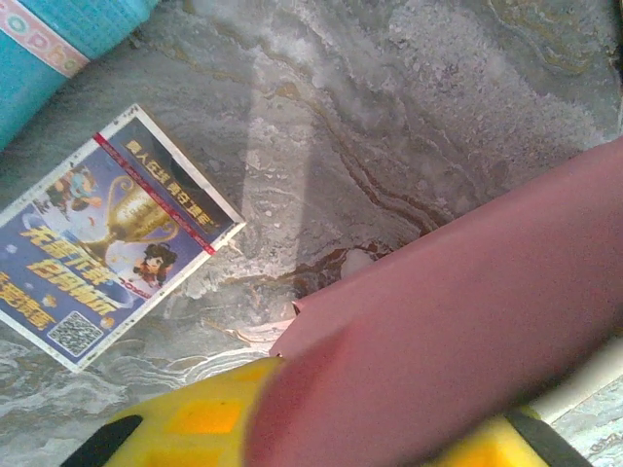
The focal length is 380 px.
Q1. Which sits closer to the camera, the teal pack at (58, 33) or the small printed box at (108, 234), in this frame?
A1. The teal pack.

Q2. Work out whether pixel (484, 15) or pixel (73, 380) is the more distant one.
A2. Pixel (484, 15).

Q3. Which is closer to where the photo was taken from, pixel (88, 179) or pixel (353, 71)?
A3. Pixel (88, 179).

